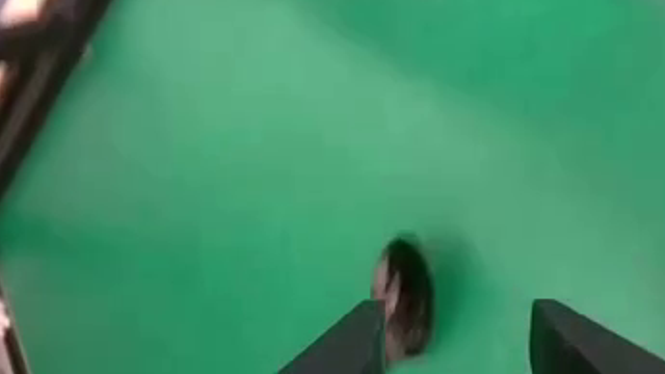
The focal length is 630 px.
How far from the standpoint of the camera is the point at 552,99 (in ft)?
0.873

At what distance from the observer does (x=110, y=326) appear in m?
0.468

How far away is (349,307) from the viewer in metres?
0.323

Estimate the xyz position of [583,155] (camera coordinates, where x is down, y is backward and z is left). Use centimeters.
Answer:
(-1.4, -25.3, -10.5)

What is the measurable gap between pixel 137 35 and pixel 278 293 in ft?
0.860

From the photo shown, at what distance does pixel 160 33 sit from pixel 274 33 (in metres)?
0.130

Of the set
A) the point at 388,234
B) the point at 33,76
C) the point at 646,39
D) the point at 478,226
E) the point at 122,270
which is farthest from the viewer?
the point at 33,76

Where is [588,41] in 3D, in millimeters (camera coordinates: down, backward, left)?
(-62, -260, -109)

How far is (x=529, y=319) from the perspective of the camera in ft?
0.839

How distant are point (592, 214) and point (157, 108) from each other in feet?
1.093

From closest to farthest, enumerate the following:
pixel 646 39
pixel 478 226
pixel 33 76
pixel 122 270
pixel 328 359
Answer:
1. pixel 328 359
2. pixel 646 39
3. pixel 478 226
4. pixel 122 270
5. pixel 33 76

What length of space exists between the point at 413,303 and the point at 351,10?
6.90 inches

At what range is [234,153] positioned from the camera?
1.336 feet

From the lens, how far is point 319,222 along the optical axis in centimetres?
34.7

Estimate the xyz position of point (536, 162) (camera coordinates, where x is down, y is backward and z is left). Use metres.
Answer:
(-0.011, -0.266, -0.089)

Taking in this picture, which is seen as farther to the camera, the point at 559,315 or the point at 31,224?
the point at 31,224

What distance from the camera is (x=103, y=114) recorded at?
0.530 m

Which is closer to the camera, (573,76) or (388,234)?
(573,76)

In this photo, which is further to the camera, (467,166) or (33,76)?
(33,76)

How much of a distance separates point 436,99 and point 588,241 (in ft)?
0.346

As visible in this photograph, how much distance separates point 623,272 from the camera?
0.762 ft

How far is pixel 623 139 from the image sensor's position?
24.2 centimetres

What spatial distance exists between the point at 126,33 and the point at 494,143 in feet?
1.155
